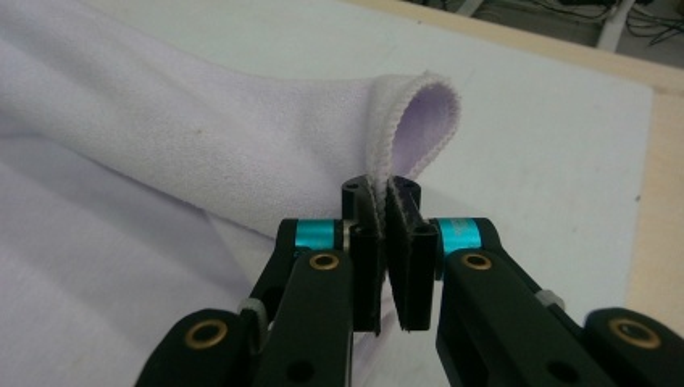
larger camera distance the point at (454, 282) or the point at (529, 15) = the point at (529, 15)
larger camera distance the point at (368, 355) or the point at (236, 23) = the point at (236, 23)
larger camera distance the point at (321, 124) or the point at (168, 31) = the point at (168, 31)
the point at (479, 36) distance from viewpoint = 342 mm
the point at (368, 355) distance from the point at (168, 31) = 339 mm
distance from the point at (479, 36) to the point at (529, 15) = 1639 mm
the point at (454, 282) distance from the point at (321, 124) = 114 mm
